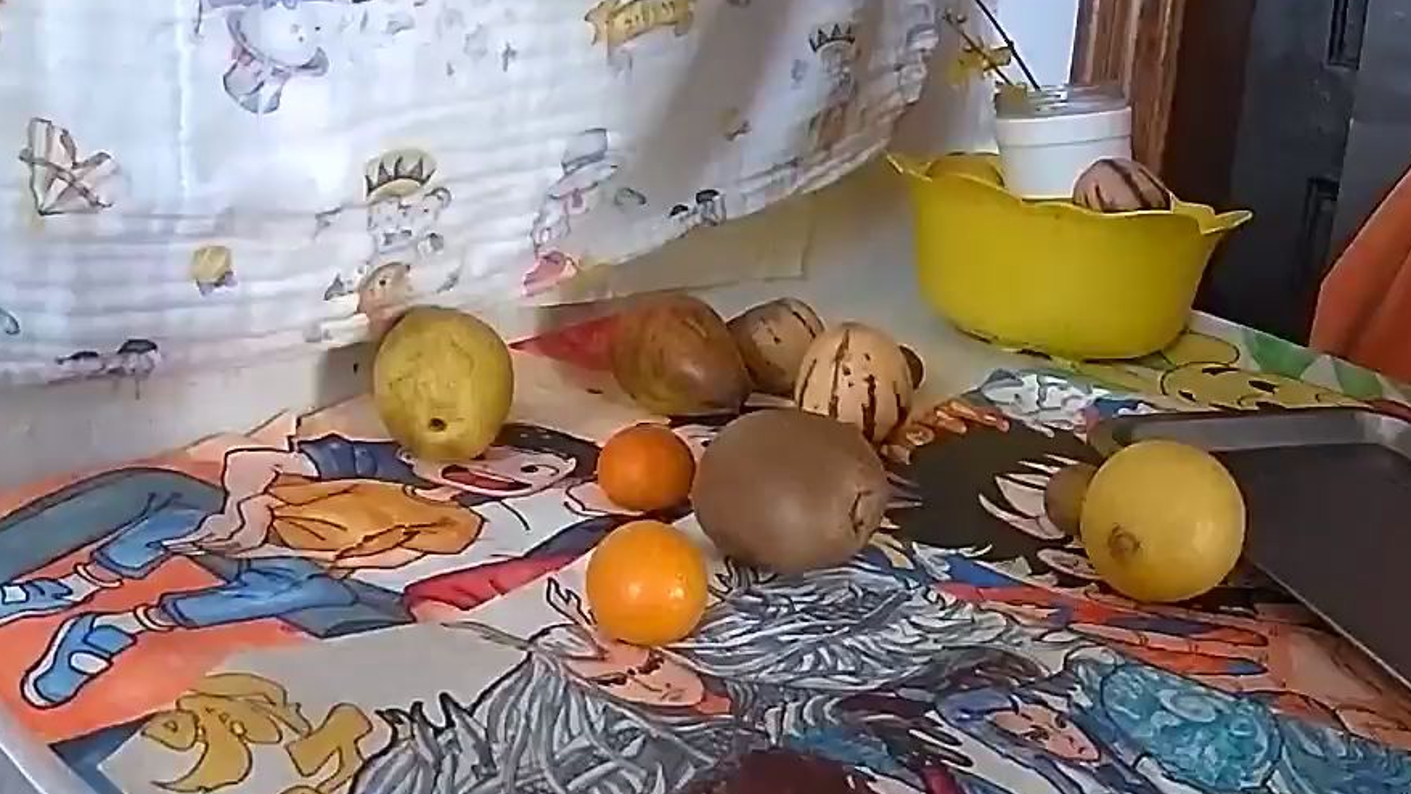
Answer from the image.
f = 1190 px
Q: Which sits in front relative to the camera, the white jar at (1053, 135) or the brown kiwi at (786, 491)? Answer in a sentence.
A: Between the brown kiwi at (786, 491) and the white jar at (1053, 135), the nearer to the camera turns out to be the brown kiwi.
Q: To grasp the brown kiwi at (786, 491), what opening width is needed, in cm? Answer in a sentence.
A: To grasp the brown kiwi at (786, 491), the gripper must open about 5.9 cm.
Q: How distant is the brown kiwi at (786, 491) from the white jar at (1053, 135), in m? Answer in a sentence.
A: The straight-line distance between the white jar at (1053, 135) and the brown kiwi at (786, 491) is 0.381 m.
